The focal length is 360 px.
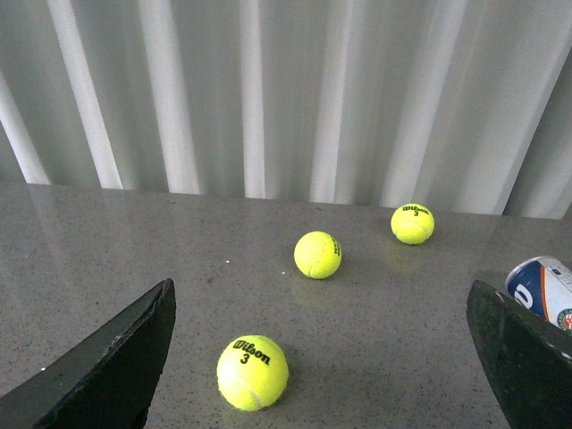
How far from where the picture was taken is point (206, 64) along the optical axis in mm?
603

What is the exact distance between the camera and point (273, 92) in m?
0.60

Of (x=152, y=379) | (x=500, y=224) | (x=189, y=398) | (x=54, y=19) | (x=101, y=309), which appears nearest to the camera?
(x=152, y=379)

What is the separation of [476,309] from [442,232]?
23.67 inches

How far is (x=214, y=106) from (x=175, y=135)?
88mm

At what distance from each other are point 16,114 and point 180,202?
1.096 ft

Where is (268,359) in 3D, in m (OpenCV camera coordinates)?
(-0.016, 0.128, 0.325)

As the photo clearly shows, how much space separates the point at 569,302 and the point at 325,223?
1.199 ft

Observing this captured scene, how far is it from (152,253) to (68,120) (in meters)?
0.34

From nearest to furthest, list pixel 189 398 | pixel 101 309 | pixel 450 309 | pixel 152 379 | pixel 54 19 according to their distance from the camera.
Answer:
pixel 152 379, pixel 189 398, pixel 101 309, pixel 450 309, pixel 54 19

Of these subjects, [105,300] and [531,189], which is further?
[531,189]

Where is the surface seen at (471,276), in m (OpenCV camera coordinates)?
(0.283, 0.087, 0.540)

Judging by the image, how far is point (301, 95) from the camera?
619mm

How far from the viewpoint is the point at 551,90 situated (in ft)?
1.88

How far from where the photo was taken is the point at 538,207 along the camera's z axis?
27.62 inches

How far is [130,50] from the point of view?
0.60 metres

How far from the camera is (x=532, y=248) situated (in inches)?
24.30

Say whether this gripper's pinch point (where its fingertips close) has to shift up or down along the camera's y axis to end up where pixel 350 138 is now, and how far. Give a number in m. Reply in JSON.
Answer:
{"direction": "up", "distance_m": 0.168}

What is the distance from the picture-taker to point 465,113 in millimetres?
622

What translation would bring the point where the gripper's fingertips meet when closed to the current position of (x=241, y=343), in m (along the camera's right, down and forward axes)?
(-0.050, 0.095, 0.234)

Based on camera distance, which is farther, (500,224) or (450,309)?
(500,224)

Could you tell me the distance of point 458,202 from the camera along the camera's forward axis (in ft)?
2.36

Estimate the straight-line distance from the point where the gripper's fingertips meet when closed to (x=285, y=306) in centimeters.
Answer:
37.5

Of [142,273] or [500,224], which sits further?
[500,224]

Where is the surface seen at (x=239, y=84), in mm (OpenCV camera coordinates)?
(-78, -232, 609)

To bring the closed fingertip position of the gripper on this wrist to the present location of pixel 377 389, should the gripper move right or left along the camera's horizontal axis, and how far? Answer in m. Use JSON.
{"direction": "right", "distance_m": 0.087}

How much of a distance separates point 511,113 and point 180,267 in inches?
23.59
